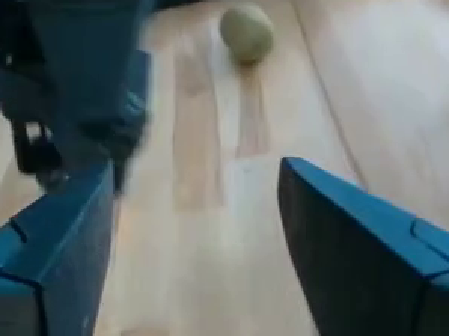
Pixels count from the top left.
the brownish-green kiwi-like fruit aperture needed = 2 inches
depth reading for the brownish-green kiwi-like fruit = 19 inches
